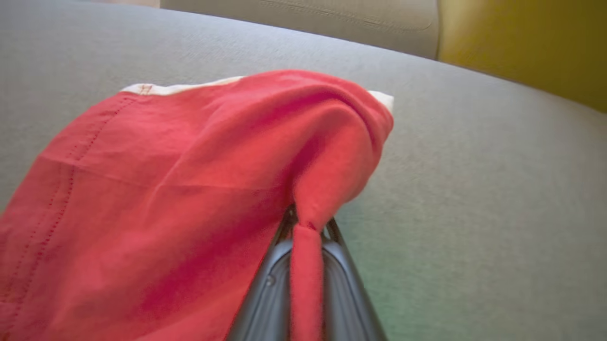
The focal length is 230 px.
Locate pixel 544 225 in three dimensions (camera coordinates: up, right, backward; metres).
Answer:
(-0.030, 0.199, -0.186)

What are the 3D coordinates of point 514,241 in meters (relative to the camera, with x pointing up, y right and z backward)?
(-0.040, 0.163, -0.176)

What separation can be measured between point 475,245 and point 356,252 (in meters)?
0.092

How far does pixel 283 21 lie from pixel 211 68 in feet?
0.884

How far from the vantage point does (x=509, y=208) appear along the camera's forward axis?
0.193m

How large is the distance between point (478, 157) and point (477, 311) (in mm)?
144

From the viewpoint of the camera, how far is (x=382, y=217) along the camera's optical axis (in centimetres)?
17.7

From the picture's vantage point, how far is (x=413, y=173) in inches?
7.99

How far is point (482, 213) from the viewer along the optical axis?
0.187 meters

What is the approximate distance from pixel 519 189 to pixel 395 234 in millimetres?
138

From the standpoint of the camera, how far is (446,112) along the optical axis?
0.250m

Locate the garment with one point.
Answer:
[166, 189]

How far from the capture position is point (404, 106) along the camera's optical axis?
0.827 ft

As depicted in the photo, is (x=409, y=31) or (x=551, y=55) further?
(x=409, y=31)

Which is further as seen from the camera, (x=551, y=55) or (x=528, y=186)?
(x=551, y=55)

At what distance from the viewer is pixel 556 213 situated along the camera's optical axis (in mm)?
194

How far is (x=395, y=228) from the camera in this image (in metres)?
0.173

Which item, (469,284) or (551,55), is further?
(551,55)
